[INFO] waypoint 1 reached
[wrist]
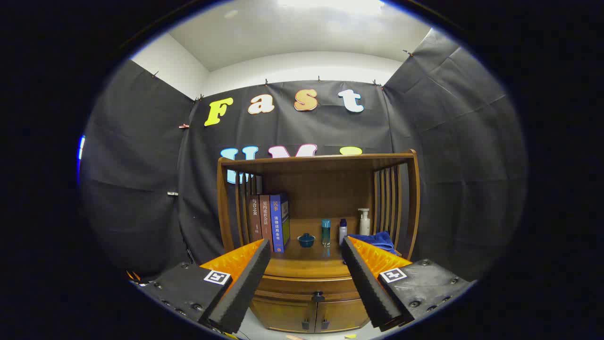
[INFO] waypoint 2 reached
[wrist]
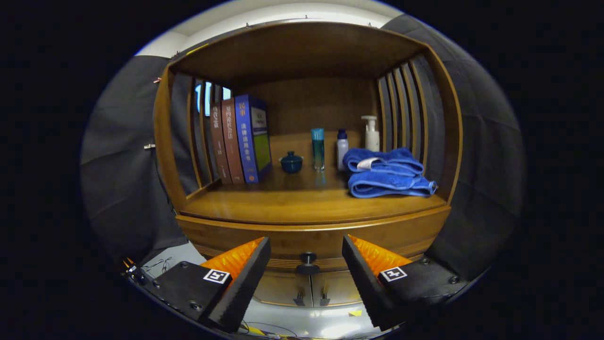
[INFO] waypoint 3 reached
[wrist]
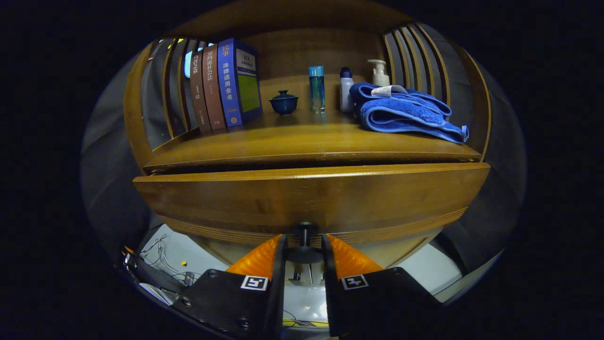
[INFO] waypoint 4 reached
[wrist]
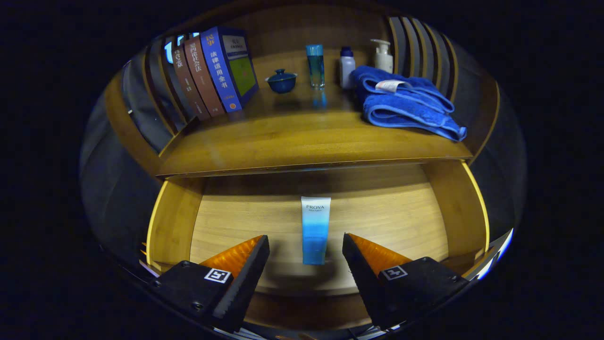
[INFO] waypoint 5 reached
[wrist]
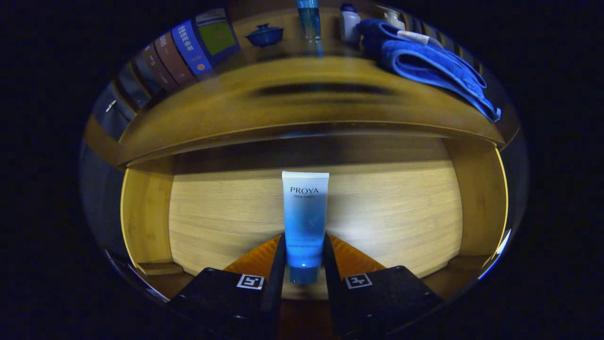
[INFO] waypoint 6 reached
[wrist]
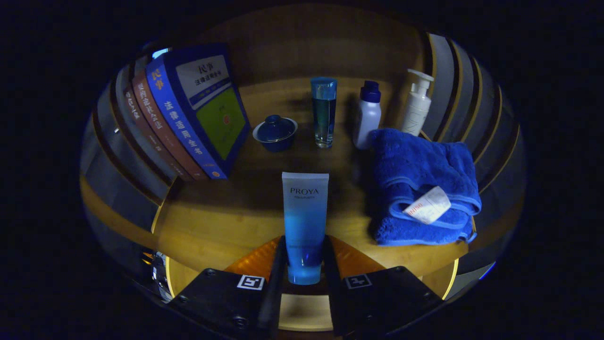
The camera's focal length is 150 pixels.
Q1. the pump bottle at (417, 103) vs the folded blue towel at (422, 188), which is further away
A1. The pump bottle

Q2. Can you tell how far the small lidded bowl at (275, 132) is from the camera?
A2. 22.9 cm

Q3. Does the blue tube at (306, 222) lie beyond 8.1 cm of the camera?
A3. Yes

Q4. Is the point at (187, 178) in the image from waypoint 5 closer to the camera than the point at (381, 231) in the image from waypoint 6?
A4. No

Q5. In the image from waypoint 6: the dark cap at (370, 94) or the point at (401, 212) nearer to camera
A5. The point at (401, 212)

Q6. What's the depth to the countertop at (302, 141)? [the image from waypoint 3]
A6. 15.3 cm

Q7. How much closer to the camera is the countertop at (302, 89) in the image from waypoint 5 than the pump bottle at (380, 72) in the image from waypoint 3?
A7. 18.4 cm

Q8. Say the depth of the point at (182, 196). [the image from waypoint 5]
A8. 19.2 cm

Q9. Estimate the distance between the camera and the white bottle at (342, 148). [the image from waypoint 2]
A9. 42.1 cm

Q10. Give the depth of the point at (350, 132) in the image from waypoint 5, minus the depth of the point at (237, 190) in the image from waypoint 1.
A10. -40.0 cm

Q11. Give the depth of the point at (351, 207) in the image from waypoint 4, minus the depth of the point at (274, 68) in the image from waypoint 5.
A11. 14.4 cm

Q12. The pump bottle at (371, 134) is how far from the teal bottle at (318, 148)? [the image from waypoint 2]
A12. 17.1 cm

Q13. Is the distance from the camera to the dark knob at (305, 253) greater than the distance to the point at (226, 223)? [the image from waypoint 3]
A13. No

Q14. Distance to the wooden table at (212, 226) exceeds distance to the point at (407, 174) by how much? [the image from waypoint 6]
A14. 5.4 cm

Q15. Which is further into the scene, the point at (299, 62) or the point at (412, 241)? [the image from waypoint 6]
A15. The point at (299, 62)

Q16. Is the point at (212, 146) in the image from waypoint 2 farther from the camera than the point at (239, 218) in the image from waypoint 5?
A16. Yes

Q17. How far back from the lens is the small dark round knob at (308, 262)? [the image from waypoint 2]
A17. 21.0 cm

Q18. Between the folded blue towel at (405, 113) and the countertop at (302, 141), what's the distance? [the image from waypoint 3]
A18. 13.8 cm

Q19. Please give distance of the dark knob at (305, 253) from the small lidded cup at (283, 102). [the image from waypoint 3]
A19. 32.9 cm

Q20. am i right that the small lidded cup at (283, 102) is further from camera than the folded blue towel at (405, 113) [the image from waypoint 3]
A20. Yes

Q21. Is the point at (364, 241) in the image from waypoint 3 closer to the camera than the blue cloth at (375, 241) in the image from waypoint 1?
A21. Yes

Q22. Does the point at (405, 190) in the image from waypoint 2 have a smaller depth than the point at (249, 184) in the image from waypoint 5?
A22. No

